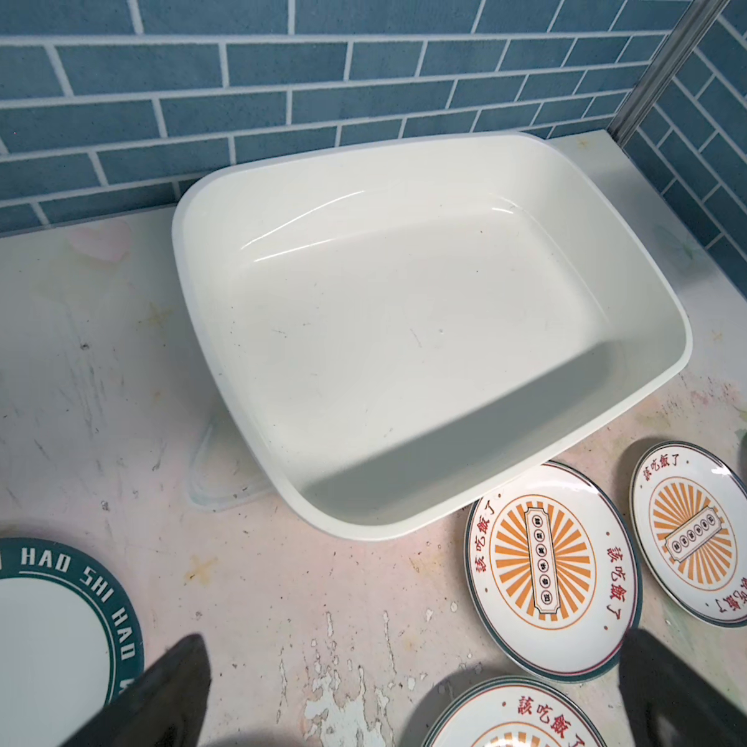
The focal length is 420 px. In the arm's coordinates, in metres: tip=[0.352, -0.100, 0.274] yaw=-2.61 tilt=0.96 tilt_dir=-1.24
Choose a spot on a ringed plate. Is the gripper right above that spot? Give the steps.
Ringed plate: at (549, 553)
Where the gripper would land: (313, 641)
Gap right in the picture ≈ 0.215 m
Gap up in the picture ≈ 0.067 m
Picture right, in the arm's axes = (cos(yaw), sin(yaw)) = (cos(-2.61), sin(-2.61)) = (-0.862, -0.507)
Picture up, in the arm's axes = (-sin(yaw), cos(yaw)) = (0.507, -0.862)
Move = gap right * picture right + gap up * picture up = 0.215 * (-0.862, -0.507) + 0.067 * (0.507, -0.862) = (-0.151, -0.167) m
Goal = tip + move = (0.352, -0.100) + (-0.151, -0.167) = (0.201, -0.267) m
Length of the move = sqrt((-0.151)^2 + (-0.167)^2) = 0.225 m
Lined up (within 0.02 m)? 0.225 >= 0.02, so no
